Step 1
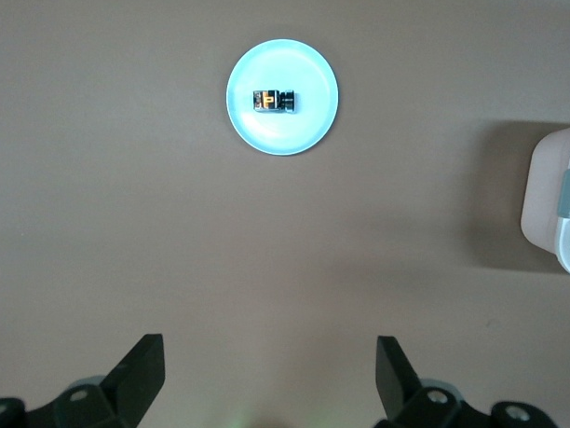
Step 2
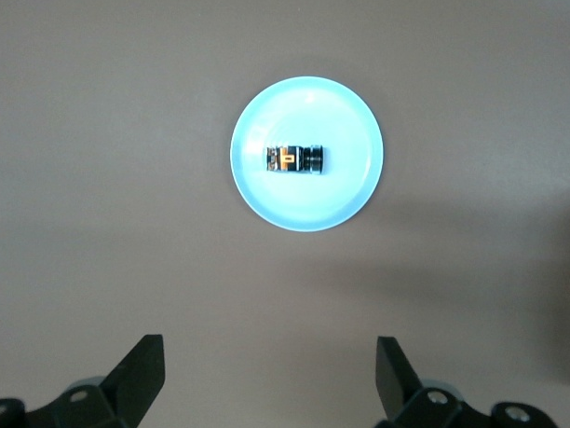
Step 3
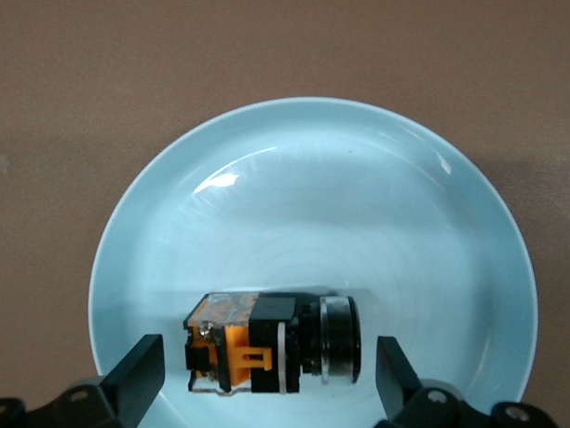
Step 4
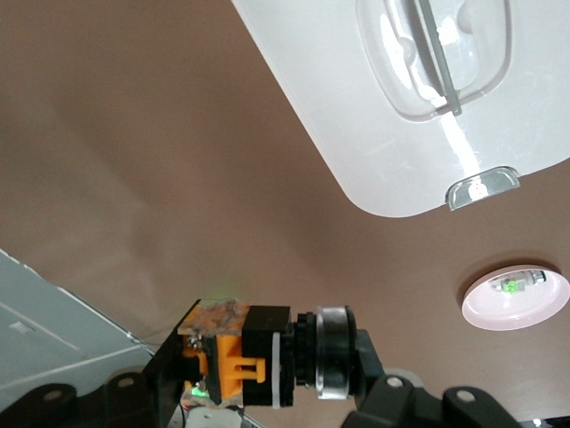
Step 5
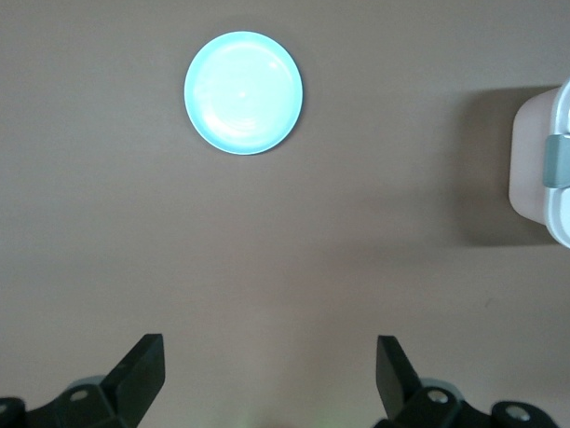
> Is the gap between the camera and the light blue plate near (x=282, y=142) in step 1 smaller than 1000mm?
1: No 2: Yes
2
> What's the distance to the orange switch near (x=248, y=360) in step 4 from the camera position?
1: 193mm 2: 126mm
2
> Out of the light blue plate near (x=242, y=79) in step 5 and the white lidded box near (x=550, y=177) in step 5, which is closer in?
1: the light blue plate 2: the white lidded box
2
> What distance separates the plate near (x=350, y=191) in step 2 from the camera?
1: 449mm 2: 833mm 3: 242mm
1
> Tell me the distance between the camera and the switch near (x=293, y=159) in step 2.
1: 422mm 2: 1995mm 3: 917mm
1
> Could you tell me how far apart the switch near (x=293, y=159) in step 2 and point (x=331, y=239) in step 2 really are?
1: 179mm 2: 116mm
2
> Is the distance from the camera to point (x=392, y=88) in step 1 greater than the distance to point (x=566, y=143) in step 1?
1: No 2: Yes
2
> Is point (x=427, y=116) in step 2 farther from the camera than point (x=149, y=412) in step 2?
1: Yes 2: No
2
